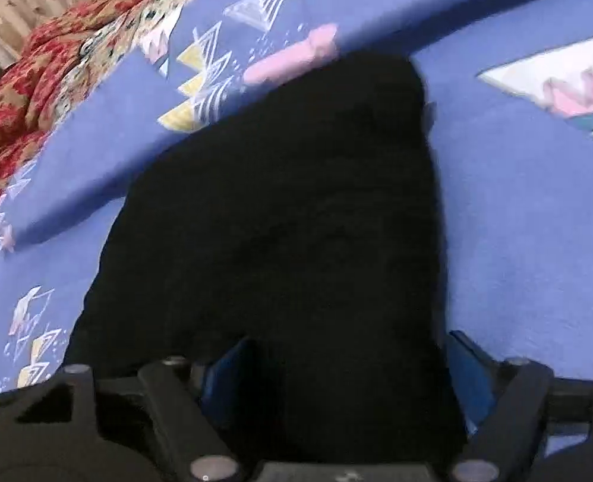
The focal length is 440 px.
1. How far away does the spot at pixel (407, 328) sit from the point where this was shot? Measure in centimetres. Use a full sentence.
The camera is separated from the spot at pixel (407, 328) by 13.4 centimeters.
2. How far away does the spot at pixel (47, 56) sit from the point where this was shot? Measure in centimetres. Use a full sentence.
The distance between the lens and the spot at pixel (47, 56) is 75.9 centimeters.
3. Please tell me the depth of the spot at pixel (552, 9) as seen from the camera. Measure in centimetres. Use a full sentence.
Seen from the camera, the spot at pixel (552, 9) lies at a depth of 23.2 centimeters.
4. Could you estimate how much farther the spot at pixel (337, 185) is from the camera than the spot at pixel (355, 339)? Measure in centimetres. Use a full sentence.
The offset in depth of the spot at pixel (337, 185) relative to the spot at pixel (355, 339) is 3.9 centimeters.
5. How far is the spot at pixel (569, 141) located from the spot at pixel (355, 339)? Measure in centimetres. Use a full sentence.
The actual distance between the spot at pixel (569, 141) and the spot at pixel (355, 339) is close to 13.6 centimeters.
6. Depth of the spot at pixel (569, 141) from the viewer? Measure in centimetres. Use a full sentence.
Relative to the camera, the spot at pixel (569, 141) sits at a depth of 17.3 centimeters.
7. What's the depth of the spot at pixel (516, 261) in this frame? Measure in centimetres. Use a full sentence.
From where the picture was taken, the spot at pixel (516, 261) is about 15.8 centimeters away.
